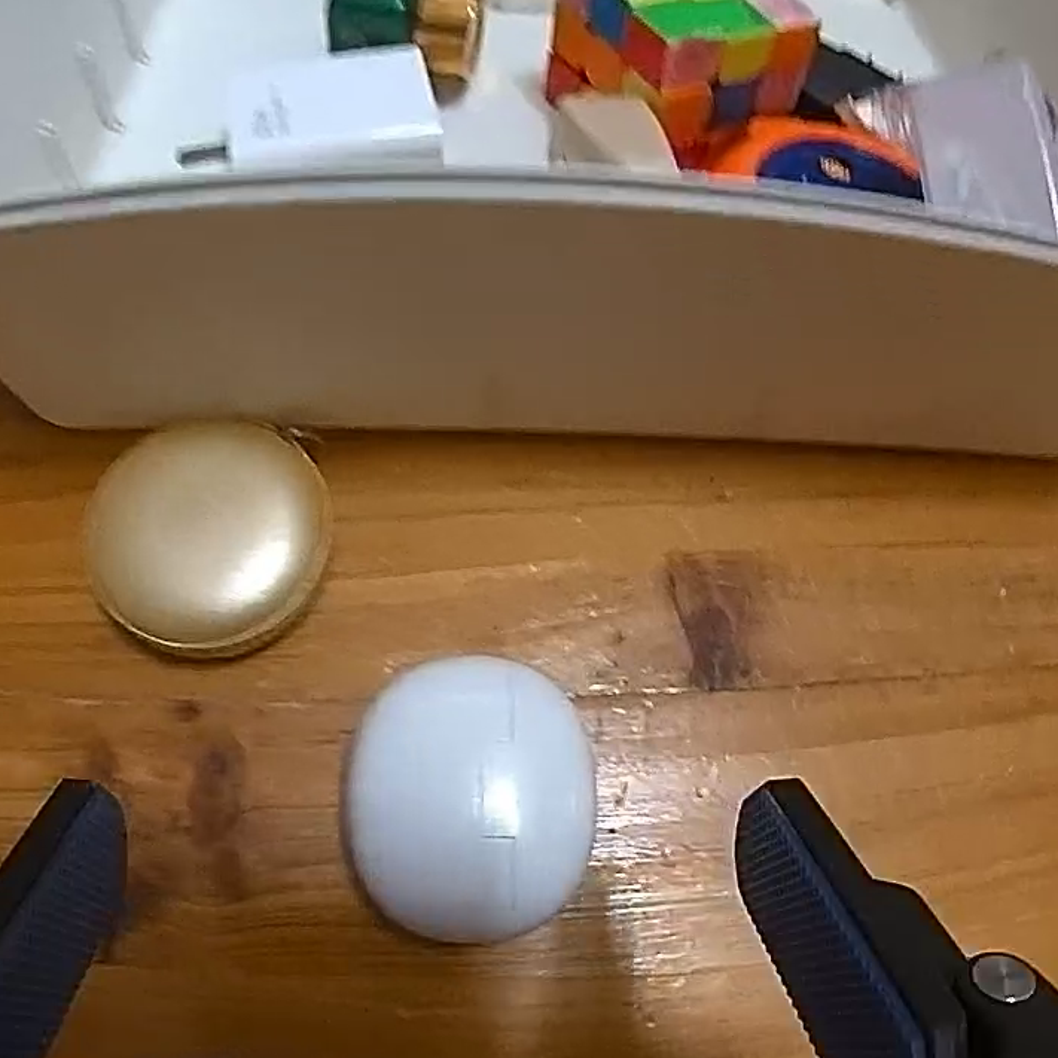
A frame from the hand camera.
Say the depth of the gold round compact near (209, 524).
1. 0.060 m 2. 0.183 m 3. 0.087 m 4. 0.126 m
2
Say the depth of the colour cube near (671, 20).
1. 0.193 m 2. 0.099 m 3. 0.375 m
1
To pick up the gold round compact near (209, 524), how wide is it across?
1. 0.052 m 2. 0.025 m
1
